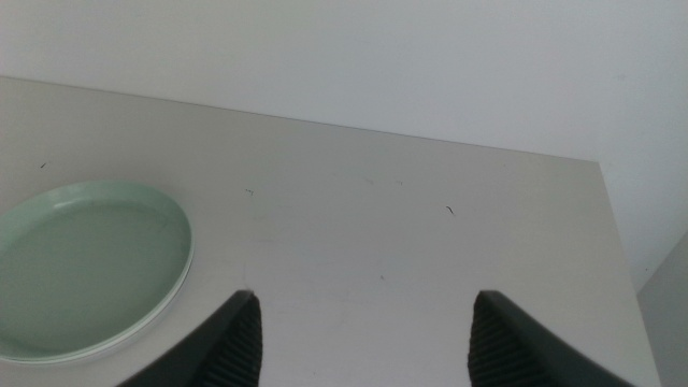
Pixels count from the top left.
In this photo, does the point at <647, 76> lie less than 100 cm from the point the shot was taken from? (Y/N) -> Y
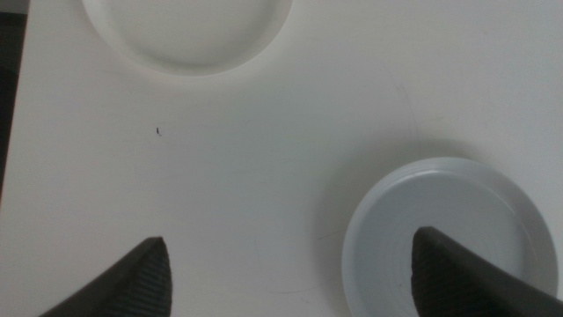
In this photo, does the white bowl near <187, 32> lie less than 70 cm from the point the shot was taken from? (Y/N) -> Y
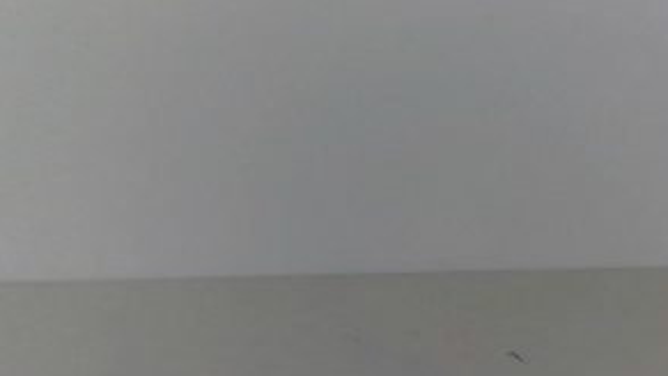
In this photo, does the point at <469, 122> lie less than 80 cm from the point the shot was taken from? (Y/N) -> Y
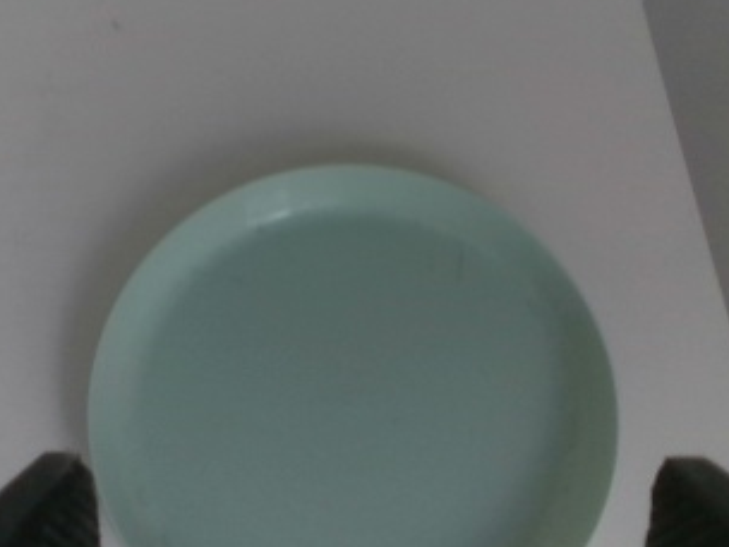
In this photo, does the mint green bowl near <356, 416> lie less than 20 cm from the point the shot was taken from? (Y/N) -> N
